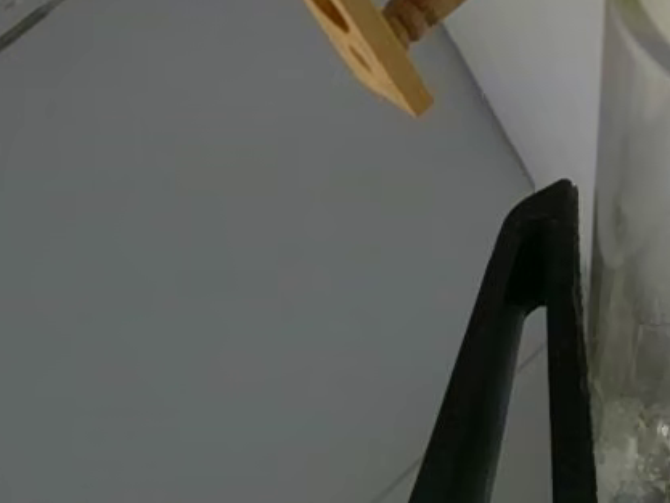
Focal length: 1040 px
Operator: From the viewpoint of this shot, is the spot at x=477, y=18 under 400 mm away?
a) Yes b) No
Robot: b
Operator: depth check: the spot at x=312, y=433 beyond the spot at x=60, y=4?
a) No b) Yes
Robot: b
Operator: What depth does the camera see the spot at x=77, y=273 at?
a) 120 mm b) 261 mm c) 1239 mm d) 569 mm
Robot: d
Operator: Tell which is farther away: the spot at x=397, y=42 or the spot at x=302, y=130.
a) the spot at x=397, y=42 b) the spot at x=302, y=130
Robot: b
